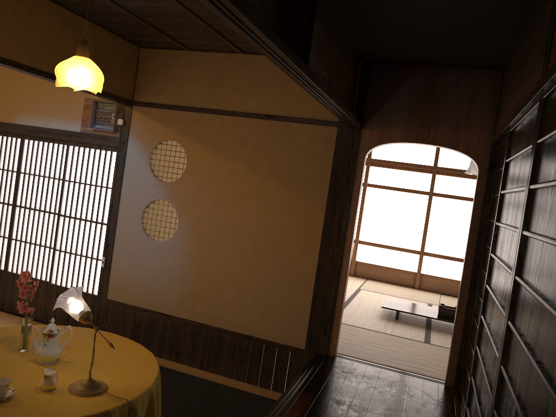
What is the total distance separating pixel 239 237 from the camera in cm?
452

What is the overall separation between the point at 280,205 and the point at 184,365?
1.83 metres

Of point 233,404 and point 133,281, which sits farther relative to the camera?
point 133,281

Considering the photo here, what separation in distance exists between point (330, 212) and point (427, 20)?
1818mm

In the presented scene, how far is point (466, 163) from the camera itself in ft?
39.0

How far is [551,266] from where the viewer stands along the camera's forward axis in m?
1.52

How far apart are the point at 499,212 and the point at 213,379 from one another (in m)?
2.94

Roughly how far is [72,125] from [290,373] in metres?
3.39

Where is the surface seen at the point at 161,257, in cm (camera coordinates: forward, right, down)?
(478, -116, 63)

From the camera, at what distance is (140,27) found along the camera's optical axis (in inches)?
165

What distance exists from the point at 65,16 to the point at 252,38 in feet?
8.95

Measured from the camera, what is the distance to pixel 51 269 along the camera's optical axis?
5.22 m

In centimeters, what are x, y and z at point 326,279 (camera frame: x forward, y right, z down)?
(424, 43, 75)

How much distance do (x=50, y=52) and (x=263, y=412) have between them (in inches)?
133

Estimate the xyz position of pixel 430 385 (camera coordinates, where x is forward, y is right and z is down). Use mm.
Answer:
(3894, 1237, 1543)

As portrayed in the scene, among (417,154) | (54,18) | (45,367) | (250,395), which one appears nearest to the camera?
(45,367)

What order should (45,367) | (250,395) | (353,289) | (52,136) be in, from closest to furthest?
1. (45,367)
2. (250,395)
3. (52,136)
4. (353,289)

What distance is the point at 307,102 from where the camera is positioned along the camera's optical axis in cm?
434

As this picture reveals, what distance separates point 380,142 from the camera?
4.12 meters

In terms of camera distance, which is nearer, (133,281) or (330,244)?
(330,244)

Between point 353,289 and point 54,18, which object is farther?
point 353,289

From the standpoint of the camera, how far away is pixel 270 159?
4437 mm

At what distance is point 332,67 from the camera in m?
3.28
